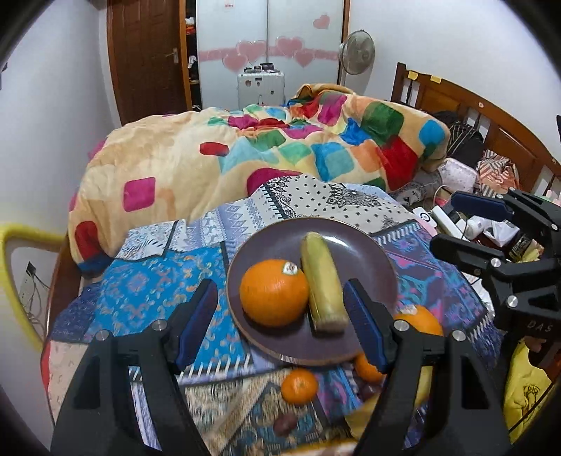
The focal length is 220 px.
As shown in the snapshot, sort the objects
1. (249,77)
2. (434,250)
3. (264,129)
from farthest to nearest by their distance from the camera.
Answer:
(249,77) > (264,129) > (434,250)

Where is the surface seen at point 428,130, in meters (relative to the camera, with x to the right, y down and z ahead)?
(0.449, -0.291, 0.495)

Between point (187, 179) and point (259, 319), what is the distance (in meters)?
0.38

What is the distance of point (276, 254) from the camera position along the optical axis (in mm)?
274

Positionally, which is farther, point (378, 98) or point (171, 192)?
point (378, 98)

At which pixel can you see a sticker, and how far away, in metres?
[290,268], 0.195 metres

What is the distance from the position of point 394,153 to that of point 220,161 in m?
0.51

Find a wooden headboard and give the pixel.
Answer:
[491, 116]

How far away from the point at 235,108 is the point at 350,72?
1.07m

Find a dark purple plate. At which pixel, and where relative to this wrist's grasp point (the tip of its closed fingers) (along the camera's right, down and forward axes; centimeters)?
(368,253), offset (11.3, 0.0, 13.1)

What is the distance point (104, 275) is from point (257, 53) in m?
2.00

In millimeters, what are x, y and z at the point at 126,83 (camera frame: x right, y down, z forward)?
(-1712, -1583, 1514)

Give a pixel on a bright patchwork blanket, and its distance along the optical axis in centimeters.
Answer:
[245, 154], 47.5 centimeters

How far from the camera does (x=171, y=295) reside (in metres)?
0.23

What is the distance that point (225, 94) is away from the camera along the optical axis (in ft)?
5.34

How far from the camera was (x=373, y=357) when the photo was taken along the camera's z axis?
67mm

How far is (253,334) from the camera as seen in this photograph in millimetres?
188

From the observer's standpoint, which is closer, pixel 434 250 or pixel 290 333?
pixel 434 250

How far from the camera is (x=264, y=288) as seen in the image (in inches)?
7.24

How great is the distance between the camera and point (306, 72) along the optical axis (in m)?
1.68

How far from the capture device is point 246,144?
0.53 m
